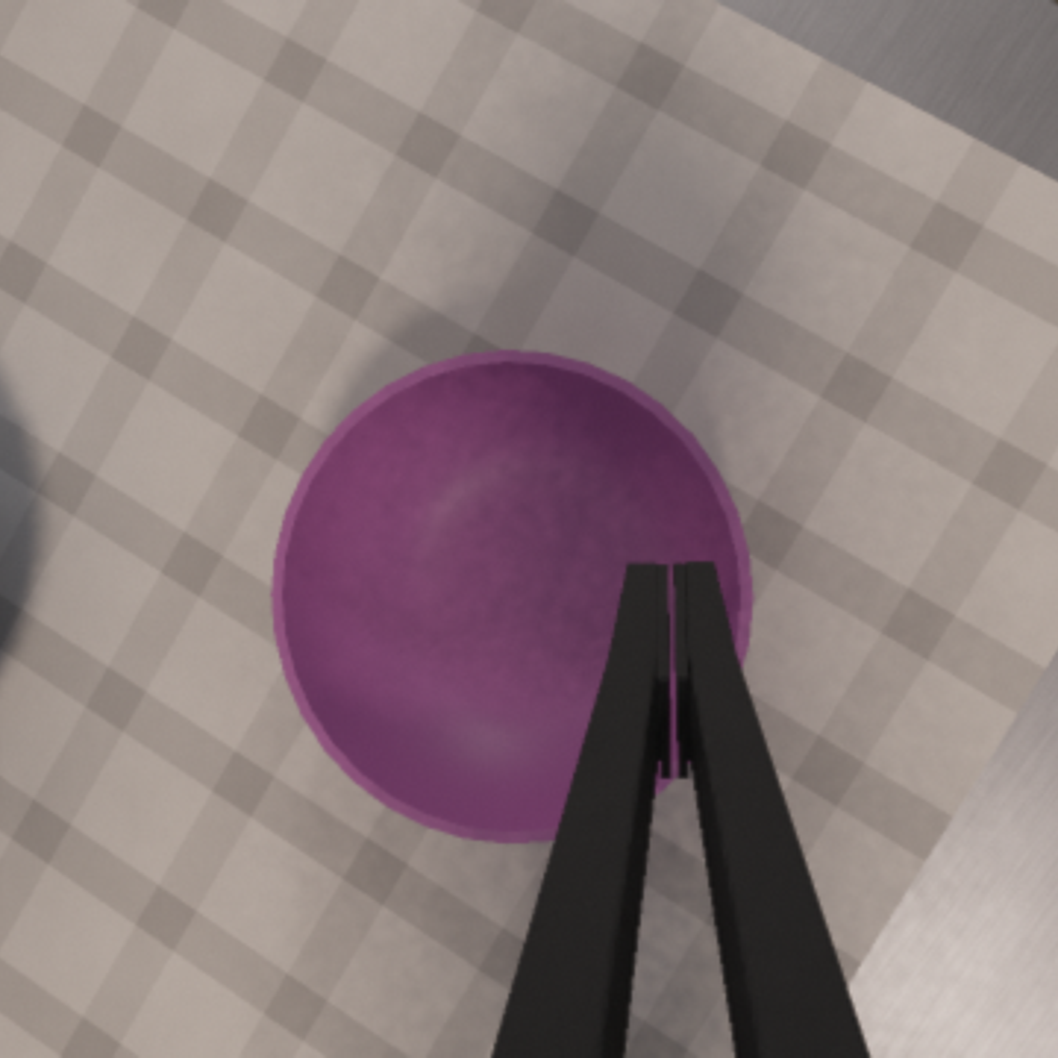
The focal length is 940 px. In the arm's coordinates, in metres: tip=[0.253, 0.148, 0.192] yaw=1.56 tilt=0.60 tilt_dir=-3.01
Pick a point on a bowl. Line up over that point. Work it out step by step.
Bowl: at (486, 580)
Going straight down, the gripper lands at: (706, 581)
Gap right in the image ≈ -0.064 m
Gap up in the image ≈ 0.000 m
Image right, in the arm's axes = (cos(yaw), sin(yaw)) = (cos(1.56), sin(1.56)) = (0.011, 1.000)
Image up, in the arm's axes = (-sin(yaw), cos(yaw)) = (-1.000, 0.011)
Move = gap right × image right + gap up × image up = -0.064 × (0.011, 1.000) + 0.000 × (-1.000, 0.011) = (-0.001, -0.064) m
New position = tip + move = (0.253, 0.148) + (-0.001, -0.064) = (0.252, 0.084) m
Distance to move = √((-0.001)² + (-0.064)²) = 0.064 m
Already lined up (within 0.02 m)? 0.064 ≥ 0.02, so no
